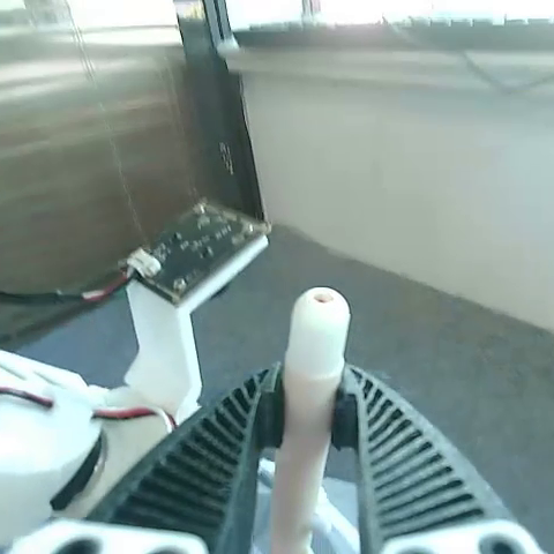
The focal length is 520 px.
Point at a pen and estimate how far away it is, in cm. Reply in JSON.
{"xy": [316, 328], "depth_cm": 11.4}
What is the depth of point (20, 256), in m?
0.689
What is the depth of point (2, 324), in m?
0.700
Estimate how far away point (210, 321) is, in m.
0.640
